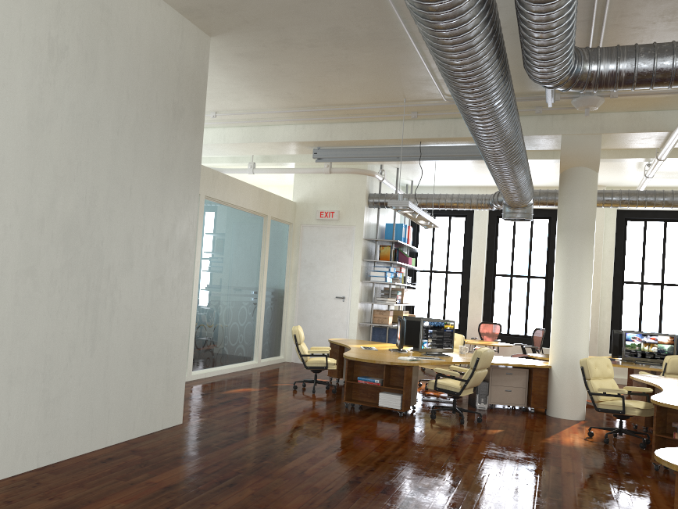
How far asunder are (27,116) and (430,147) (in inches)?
310

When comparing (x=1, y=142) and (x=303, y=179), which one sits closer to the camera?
(x=1, y=142)

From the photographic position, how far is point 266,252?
1386 cm

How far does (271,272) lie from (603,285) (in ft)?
25.7

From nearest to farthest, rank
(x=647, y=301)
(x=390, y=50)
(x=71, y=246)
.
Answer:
(x=71, y=246), (x=390, y=50), (x=647, y=301)

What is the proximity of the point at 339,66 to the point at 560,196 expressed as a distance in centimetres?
430

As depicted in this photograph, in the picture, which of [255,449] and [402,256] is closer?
[255,449]

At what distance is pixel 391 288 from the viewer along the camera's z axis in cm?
1653

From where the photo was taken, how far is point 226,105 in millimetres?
10926

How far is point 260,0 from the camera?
6851 mm

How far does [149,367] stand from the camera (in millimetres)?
6925

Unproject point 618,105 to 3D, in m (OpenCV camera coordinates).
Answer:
(3.76, -2.04, 10.36)

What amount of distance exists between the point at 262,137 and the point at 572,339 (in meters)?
5.89

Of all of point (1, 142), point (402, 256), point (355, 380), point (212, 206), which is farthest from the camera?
point (402, 256)

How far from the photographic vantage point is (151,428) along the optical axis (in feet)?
23.0

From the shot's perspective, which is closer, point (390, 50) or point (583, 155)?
point (390, 50)

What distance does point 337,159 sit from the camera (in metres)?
12.3

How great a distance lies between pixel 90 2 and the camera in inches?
225

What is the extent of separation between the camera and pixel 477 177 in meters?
16.7

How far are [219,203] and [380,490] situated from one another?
7.03 m

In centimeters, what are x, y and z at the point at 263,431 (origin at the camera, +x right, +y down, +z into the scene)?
(-84, 198, 772)

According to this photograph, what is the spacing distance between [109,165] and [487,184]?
12.7 metres

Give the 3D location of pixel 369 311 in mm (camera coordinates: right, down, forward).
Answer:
(635, 1269, 15748)
